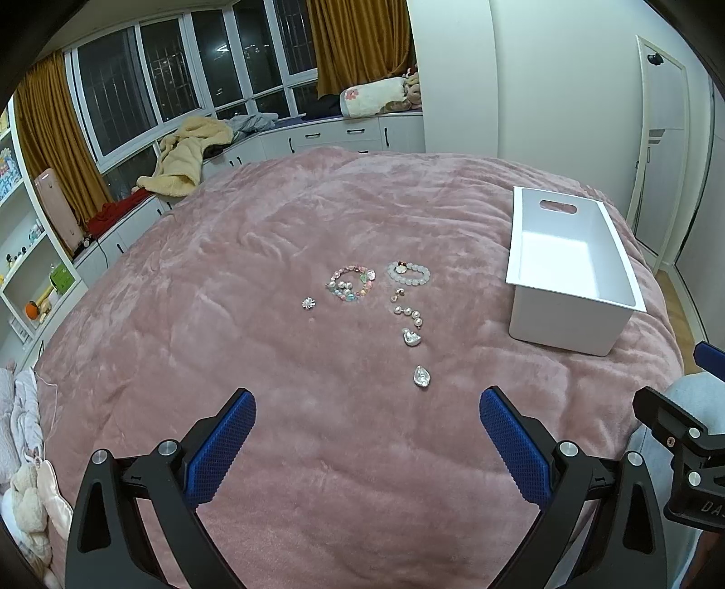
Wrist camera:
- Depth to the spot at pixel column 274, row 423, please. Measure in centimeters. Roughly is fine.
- 32 centimeters
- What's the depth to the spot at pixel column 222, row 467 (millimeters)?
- 74 millimeters
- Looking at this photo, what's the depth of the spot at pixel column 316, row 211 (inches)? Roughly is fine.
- 24 inches
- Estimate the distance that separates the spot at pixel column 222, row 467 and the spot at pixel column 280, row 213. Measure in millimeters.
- 652 millimeters
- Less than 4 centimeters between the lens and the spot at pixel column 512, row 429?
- no
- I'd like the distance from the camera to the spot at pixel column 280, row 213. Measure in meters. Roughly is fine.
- 0.63 meters
